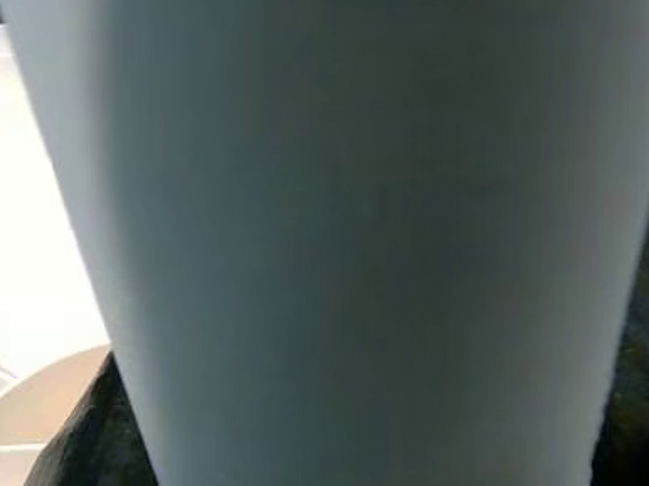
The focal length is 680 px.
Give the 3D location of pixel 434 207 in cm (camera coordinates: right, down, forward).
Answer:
(0.8, -0.3, 5.3)

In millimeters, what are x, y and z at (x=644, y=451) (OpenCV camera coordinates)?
(28, 18, 62)

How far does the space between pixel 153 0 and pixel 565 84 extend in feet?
0.104

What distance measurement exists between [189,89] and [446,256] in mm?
24

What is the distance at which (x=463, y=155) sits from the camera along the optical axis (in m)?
0.052

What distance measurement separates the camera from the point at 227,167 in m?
0.050

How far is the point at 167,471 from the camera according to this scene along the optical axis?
0.059m

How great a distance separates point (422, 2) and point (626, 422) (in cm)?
4.2

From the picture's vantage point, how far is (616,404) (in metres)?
0.064

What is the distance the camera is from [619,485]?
6.3 cm

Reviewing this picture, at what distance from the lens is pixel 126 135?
0.166 feet

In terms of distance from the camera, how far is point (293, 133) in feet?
0.160

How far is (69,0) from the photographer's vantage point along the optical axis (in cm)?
4.9

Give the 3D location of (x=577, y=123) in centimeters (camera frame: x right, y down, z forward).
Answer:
(2.0, -1.0, 5.5)

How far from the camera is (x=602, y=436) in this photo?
2.52 inches
